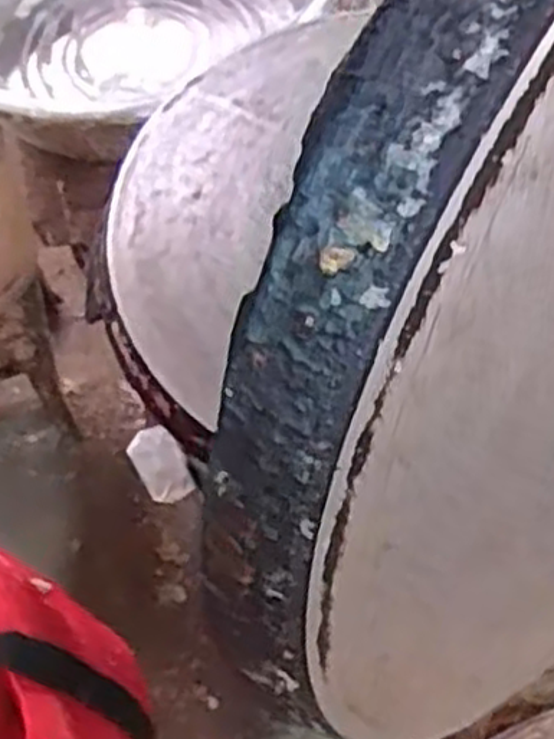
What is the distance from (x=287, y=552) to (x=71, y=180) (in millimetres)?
935

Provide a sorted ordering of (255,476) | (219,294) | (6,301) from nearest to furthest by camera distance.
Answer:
(255,476) < (219,294) < (6,301)

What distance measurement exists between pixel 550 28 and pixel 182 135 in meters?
0.546

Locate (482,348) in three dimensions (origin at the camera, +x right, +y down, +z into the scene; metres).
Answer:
(0.042, -0.004, 0.198)

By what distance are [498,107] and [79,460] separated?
1.470 m

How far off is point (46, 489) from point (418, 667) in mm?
1325

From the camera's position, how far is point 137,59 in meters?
1.200

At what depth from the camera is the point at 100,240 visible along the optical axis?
65.3 cm

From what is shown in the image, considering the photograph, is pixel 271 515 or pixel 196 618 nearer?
pixel 271 515

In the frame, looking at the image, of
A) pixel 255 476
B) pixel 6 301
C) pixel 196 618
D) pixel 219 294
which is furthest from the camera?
pixel 196 618

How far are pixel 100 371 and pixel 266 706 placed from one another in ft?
1.991

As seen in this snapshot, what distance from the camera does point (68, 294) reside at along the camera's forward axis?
172.9 cm

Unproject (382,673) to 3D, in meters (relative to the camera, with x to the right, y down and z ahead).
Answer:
(0.028, 0.081, 0.269)

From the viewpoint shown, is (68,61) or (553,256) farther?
(68,61)

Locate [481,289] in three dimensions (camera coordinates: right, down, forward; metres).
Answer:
(0.039, -0.015, 0.184)

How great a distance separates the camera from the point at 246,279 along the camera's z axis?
2.026ft

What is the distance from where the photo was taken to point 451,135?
0.533 feet

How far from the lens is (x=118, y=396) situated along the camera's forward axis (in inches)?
64.99

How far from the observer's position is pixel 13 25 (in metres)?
1.225

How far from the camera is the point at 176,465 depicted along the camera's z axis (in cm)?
82.7

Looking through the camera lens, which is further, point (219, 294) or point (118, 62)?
point (118, 62)

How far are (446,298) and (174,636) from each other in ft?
4.429

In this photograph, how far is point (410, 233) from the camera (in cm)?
16.8
